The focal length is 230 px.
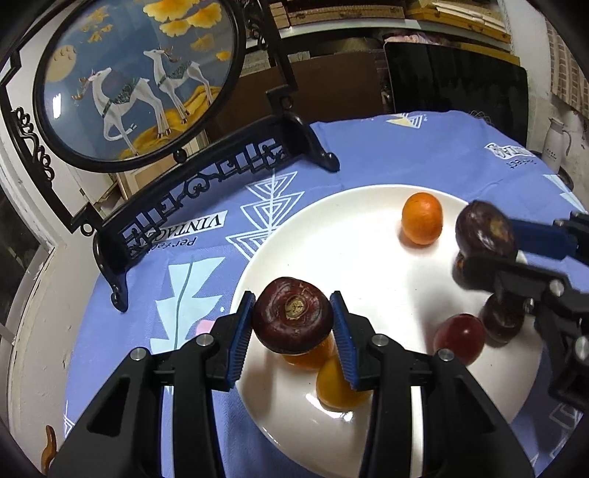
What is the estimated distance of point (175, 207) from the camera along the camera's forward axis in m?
0.299

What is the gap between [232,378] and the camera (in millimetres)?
67

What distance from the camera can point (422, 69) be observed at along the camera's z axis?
0.632 m

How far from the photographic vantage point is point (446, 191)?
232mm

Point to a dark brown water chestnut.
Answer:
(293, 314)

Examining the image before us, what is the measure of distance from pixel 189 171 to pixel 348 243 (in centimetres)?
23.1

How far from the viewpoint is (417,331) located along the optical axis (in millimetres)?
141

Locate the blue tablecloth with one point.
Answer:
(387,151)

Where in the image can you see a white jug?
[556, 143]

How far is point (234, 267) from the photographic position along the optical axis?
0.790ft

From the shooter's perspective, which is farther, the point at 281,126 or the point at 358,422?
the point at 281,126

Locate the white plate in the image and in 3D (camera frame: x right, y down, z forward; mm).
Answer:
[368,279], at (66, 33, 184)

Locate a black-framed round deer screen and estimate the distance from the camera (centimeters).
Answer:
(140, 81), 17.7 centimeters

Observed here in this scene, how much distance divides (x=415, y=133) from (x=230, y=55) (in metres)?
0.342

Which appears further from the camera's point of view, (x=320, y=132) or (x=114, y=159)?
(x=320, y=132)

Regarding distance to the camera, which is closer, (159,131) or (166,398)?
(166,398)

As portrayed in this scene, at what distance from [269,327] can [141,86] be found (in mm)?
302

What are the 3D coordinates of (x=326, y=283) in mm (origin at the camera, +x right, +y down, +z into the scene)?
(30, 36, 192)

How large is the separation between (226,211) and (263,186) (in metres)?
0.071

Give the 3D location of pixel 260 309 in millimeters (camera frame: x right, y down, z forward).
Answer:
(-15, 33, 106)

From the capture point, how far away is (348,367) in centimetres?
7.4

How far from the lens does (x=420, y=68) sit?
0.630m

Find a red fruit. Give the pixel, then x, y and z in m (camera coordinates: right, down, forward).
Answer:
[458,338], at (0.101, 0.058, 0.099)
